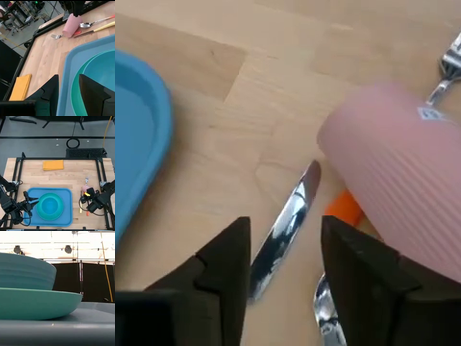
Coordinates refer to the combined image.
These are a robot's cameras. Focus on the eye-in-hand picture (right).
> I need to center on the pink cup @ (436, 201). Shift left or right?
right
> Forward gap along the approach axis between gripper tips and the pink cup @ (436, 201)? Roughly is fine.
4 centimetres
